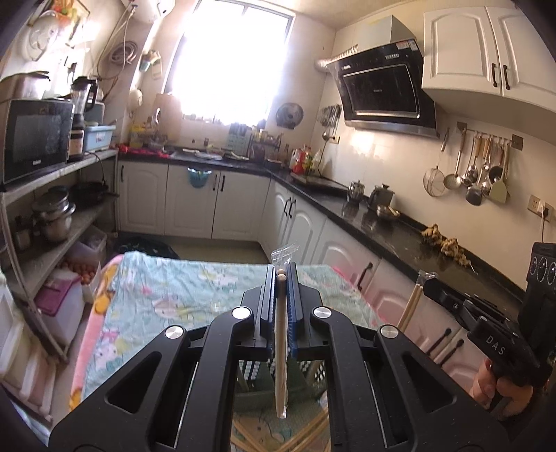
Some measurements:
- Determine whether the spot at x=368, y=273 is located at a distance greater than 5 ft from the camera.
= No
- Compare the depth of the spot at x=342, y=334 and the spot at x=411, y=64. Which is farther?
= spot at x=411, y=64
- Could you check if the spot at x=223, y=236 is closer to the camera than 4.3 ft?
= No
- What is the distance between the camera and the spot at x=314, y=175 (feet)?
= 6.3
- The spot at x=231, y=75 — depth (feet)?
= 5.9
